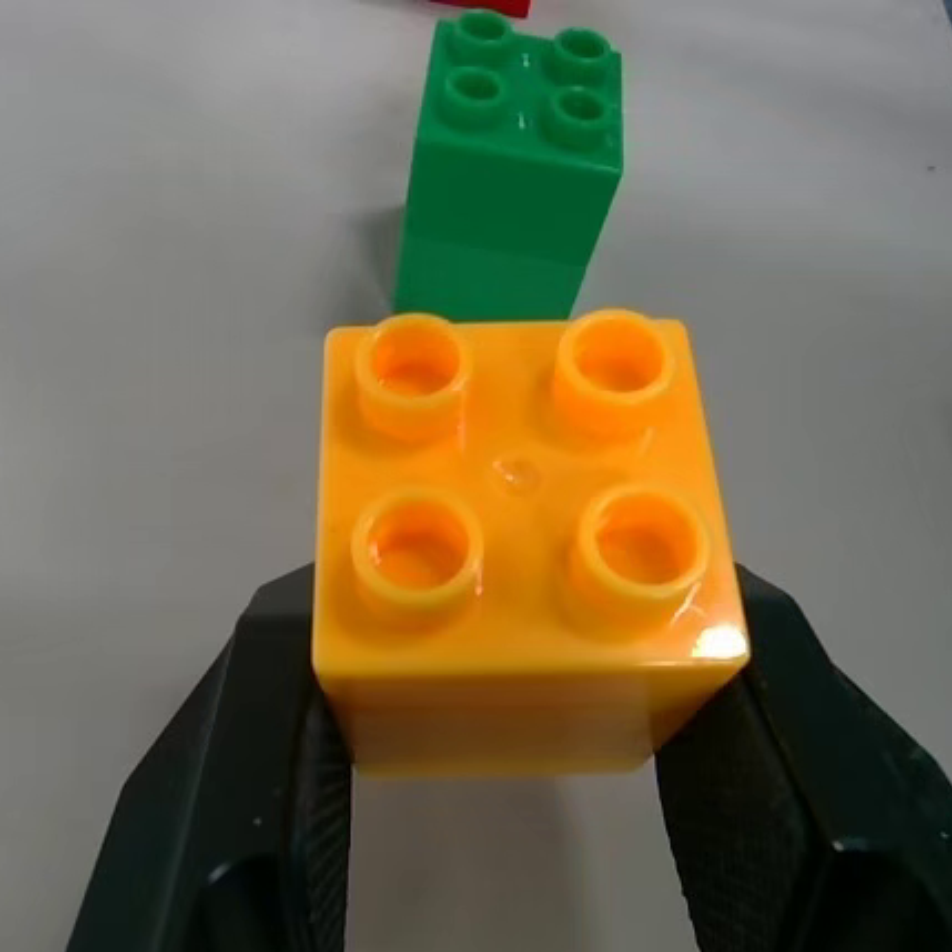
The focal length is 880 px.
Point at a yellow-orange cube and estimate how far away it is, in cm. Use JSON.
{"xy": [529, 609], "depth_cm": 7.0}
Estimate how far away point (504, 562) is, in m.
0.072
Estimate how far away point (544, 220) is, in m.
0.143
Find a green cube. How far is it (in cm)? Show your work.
Position in the image: (518, 154)
Edge pixels: (413, 156), (612, 189)
Span in pixels = sqrt((612 - 413)**2 + (189 - 156)**2) = 202 px
True span ~ 3.2 cm
Depth = focal length * true span / span in pixels = 880 * 3.2 / 202 = 13.9 cm
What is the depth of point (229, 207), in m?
0.176
